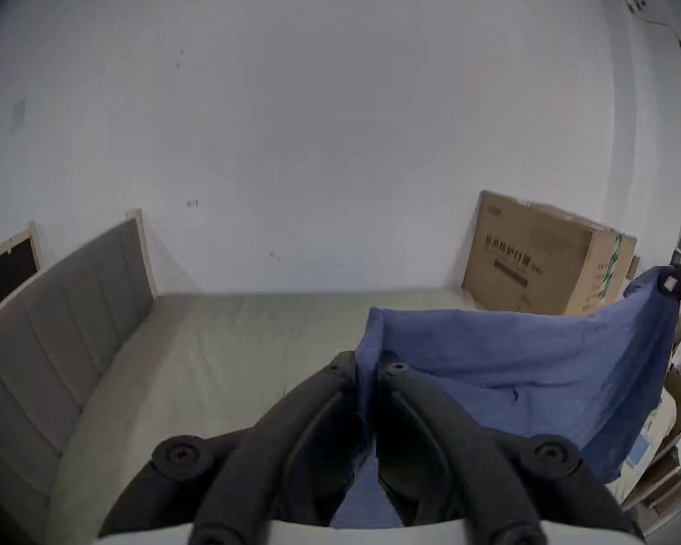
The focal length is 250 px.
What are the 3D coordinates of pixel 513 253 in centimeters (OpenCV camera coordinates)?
(69.6, -6.7, 86.7)

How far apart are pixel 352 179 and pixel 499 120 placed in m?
0.77

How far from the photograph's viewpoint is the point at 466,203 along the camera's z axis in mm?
1043

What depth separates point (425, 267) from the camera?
1152 millimetres

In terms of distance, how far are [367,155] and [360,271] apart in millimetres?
488

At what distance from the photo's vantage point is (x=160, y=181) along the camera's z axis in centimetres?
80.5

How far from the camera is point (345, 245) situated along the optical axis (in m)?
1.04

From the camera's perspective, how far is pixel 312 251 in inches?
40.73

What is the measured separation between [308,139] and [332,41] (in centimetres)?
40.1

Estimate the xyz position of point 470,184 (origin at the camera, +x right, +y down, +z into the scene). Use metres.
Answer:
(0.590, -0.394, 1.003)

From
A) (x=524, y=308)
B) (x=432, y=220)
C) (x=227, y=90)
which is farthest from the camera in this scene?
(x=432, y=220)

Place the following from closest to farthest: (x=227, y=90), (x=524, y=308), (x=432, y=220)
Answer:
(x=227, y=90), (x=524, y=308), (x=432, y=220)

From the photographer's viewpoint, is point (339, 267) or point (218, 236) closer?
point (218, 236)

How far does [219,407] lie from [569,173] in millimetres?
1994

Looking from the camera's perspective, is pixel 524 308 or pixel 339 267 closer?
pixel 524 308

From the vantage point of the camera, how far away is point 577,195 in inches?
43.88

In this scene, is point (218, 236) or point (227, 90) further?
point (218, 236)

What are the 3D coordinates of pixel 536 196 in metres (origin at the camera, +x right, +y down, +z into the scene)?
(1.079, -0.403, 1.073)

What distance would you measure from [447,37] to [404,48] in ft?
0.75

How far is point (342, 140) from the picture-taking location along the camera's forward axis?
33.68 inches

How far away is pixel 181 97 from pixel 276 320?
3.020 feet

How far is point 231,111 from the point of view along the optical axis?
746 millimetres

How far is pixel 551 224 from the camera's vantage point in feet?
2.18
